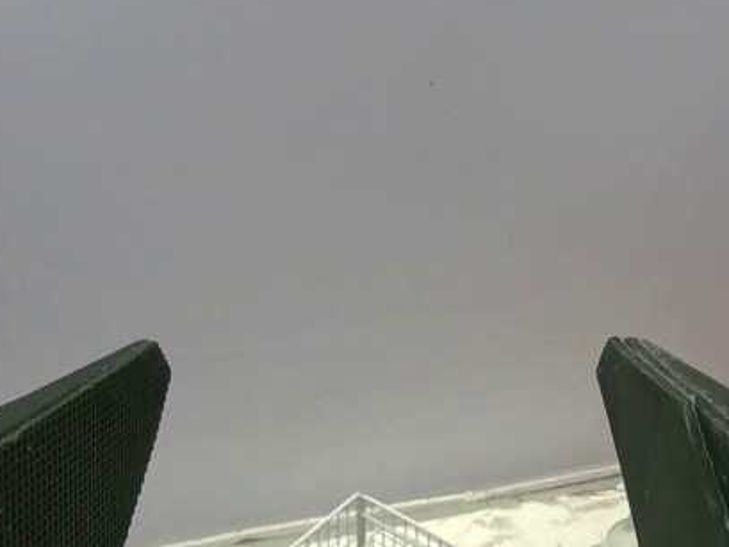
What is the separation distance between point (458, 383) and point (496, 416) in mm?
70

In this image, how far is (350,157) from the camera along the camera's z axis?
0.734 metres

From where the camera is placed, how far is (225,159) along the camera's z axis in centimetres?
71.0

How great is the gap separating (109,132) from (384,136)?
0.244 metres

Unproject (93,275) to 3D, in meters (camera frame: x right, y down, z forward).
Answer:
(-0.247, 0.001, 0.730)

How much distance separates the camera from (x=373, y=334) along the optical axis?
32.19 inches

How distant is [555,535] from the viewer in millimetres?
858

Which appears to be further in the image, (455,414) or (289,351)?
(455,414)

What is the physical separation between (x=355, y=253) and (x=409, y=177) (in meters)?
0.093

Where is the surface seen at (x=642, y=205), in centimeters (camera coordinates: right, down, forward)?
(30.6, -7.4, 82.6)

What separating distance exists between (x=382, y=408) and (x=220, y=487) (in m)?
0.194

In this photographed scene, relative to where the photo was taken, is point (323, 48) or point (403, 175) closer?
point (323, 48)

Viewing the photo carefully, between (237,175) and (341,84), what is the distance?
0.414 feet

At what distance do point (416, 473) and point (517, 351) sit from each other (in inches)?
7.36

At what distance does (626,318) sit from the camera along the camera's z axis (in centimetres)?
88.4

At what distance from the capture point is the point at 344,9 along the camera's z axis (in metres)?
0.677

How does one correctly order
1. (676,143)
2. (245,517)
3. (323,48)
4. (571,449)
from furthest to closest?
1. (571,449)
2. (245,517)
3. (676,143)
4. (323,48)

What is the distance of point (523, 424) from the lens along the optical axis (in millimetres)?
912

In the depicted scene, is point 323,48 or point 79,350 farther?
point 79,350

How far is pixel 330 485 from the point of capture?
34.84 inches

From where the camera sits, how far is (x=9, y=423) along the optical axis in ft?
0.336

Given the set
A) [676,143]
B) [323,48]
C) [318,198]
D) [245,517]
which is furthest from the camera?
[245,517]

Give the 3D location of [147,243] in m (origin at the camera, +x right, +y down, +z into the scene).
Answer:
(-0.199, -0.028, 0.727)
